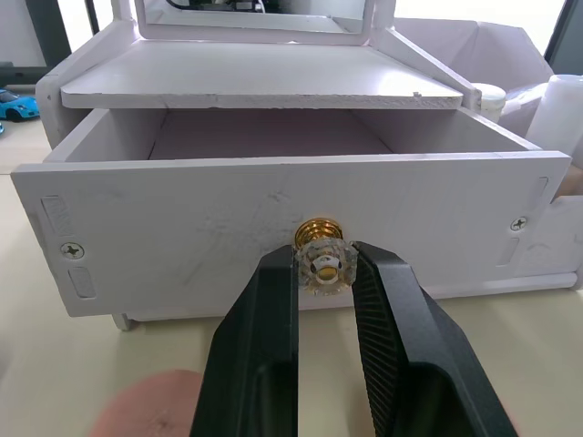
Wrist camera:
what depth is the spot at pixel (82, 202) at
about 8.9 cm
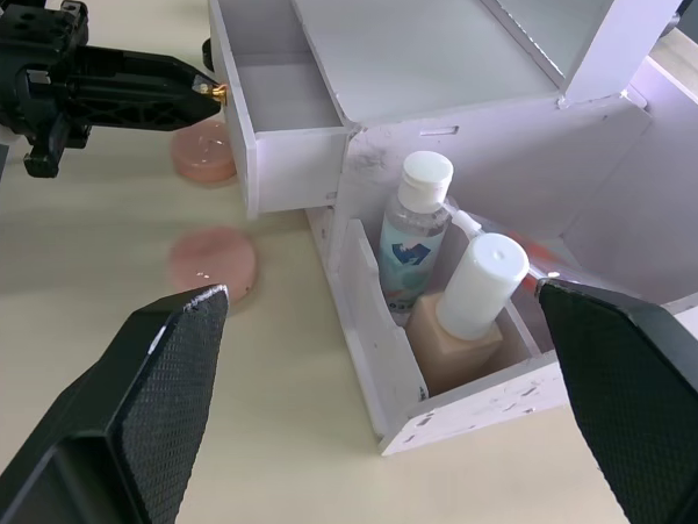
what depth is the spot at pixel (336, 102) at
about 21.7 cm
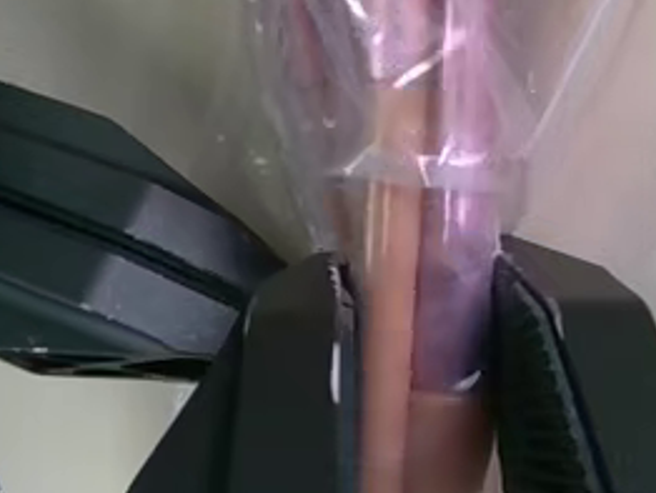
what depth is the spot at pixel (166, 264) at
about 10.9 cm
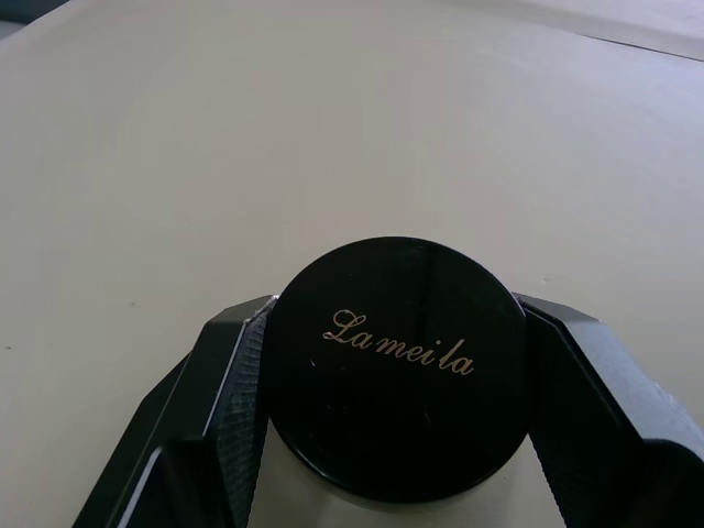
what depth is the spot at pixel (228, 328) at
about 7.6 cm
